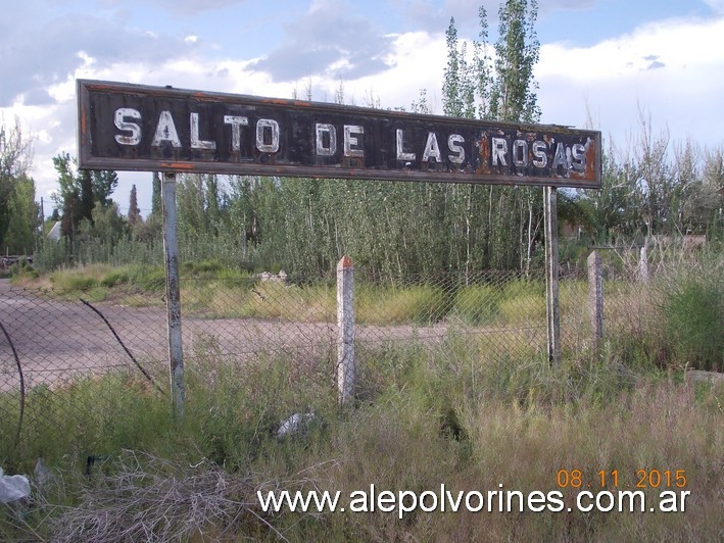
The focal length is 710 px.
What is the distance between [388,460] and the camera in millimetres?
4359

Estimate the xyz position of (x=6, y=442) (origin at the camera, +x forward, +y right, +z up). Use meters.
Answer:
(4.67, -2.34, -1.12)

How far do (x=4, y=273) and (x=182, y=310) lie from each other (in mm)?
21528

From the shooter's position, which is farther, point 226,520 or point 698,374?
point 698,374

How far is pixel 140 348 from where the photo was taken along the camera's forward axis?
367 inches

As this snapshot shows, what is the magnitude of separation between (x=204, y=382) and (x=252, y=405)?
0.59 m

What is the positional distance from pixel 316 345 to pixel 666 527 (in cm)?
330

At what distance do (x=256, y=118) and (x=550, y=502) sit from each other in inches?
139

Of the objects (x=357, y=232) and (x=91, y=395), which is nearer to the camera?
(x=91, y=395)

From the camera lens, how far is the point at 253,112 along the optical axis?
18.4ft

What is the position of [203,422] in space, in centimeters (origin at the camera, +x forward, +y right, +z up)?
(475, -106, -101)

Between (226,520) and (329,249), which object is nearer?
(226,520)

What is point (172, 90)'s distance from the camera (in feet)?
17.1

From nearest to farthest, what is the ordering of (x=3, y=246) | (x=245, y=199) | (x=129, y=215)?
(x=245, y=199) → (x=3, y=246) → (x=129, y=215)

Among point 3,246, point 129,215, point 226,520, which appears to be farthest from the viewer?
point 129,215

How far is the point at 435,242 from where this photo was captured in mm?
13353

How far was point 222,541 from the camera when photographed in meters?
3.66

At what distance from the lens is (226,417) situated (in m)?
4.89

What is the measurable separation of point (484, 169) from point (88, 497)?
4.65m

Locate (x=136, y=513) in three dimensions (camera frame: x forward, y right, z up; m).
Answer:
(3.74, -1.19, -1.28)

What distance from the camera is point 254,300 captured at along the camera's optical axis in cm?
1108

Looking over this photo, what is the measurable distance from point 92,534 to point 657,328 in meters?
6.30

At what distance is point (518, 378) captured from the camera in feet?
21.3
